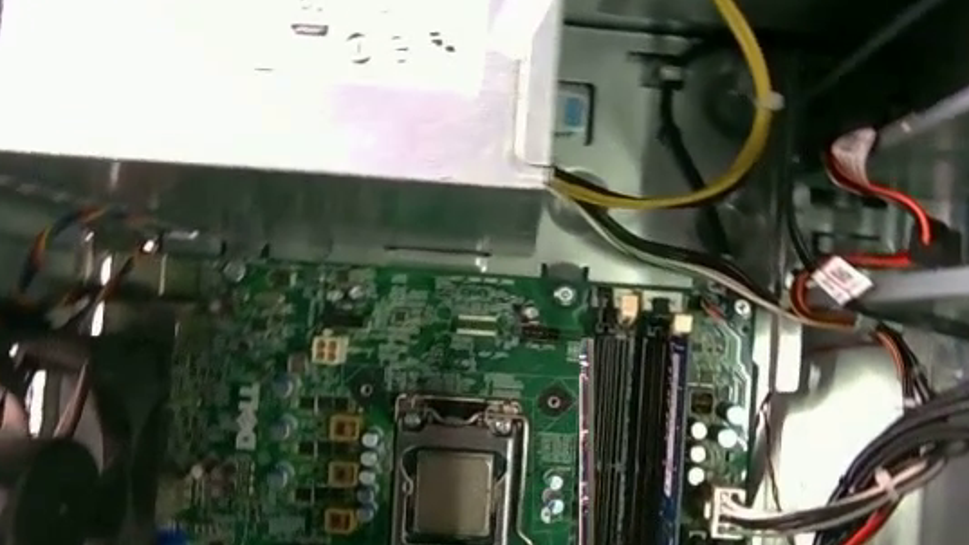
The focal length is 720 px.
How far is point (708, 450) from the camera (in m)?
0.285
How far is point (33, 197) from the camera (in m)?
0.197
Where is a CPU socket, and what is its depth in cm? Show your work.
Location: (461, 450)
Endpoints: (395, 481), (518, 485)
Span in the image = √((518 - 395)² + (485 - 481)²) = 123 px
Real span ≈ 4.8 cm
Depth = focal length · real span / span in the image = 720 · 4.8 / 123 = 28.1 cm
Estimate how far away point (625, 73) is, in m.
0.304
